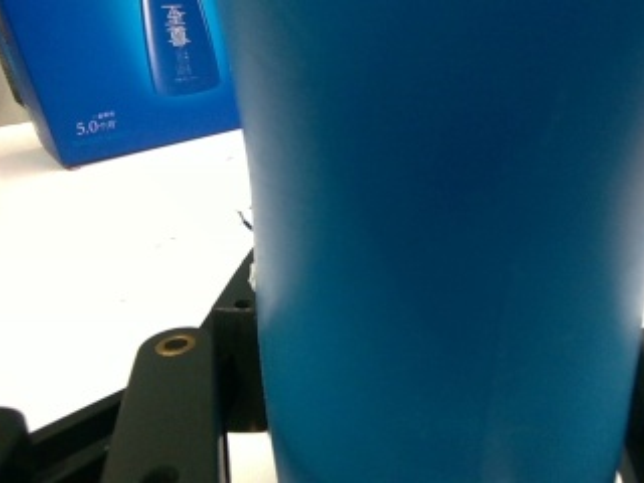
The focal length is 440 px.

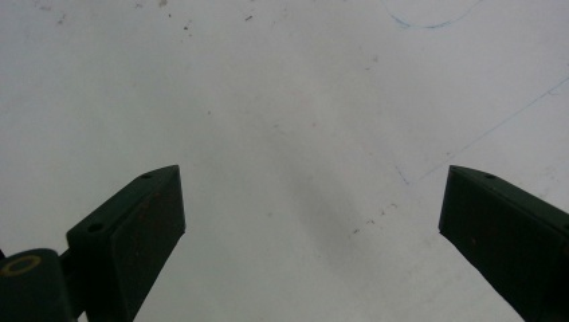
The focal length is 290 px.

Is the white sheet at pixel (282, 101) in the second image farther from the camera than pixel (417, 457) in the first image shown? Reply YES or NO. YES
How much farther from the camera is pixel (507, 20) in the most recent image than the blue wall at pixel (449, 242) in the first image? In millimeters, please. 138 mm
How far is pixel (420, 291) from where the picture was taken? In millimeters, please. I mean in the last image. ~190 mm
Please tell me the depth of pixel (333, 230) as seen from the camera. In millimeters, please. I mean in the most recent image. ~190 mm
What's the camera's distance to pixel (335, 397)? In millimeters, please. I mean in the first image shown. ~60 mm
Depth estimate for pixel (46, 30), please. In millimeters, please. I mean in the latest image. ~191 mm
